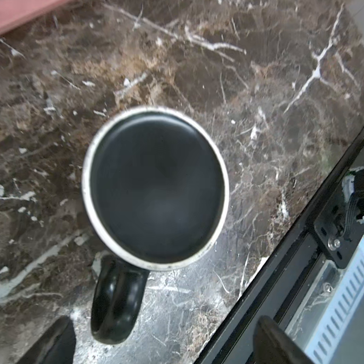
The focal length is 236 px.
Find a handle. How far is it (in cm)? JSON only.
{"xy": [118, 306], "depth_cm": 11.8}
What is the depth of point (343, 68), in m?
0.365
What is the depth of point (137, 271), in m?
0.120
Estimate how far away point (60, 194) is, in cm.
19.0
